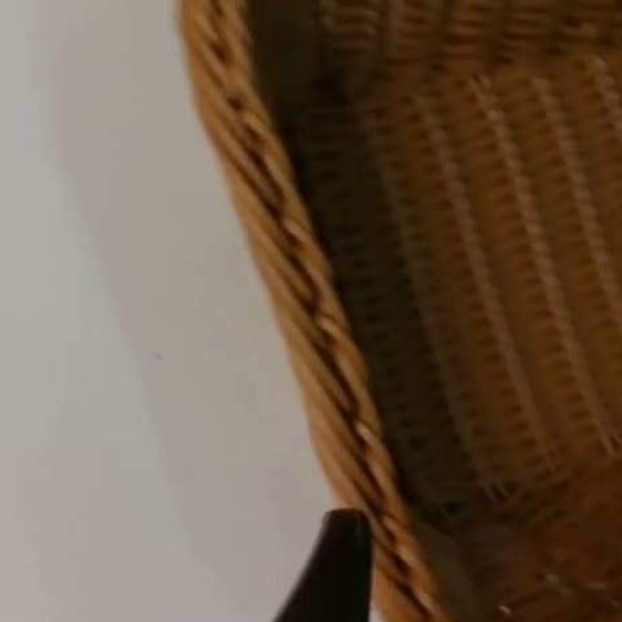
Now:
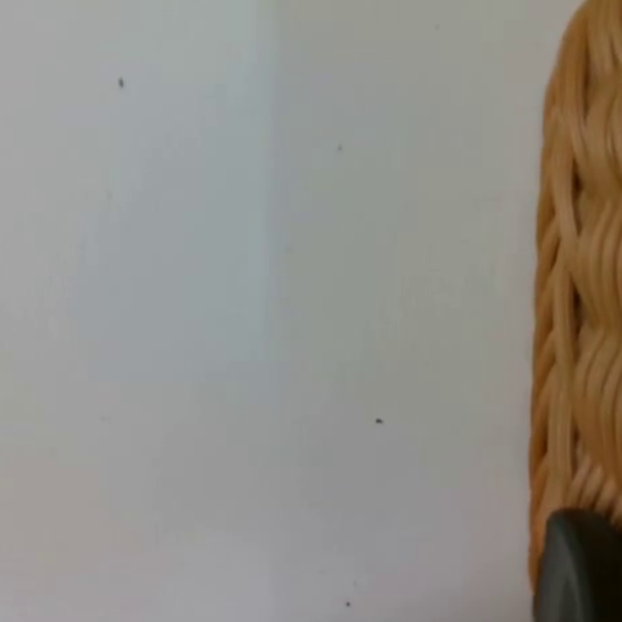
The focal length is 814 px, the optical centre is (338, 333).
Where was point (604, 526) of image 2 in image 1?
on the gripper
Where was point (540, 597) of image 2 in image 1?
on the gripper
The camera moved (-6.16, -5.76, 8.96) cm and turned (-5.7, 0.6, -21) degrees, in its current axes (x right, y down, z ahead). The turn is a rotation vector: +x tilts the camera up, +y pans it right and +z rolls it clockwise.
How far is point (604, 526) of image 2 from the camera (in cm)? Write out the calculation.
Match in image 1: it moves with the camera, so can't triangulate
Depth ≈ 10.9 cm
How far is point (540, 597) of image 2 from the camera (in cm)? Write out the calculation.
Match in image 1: it moves with the camera, so can't triangulate
Depth ≈ 12.1 cm
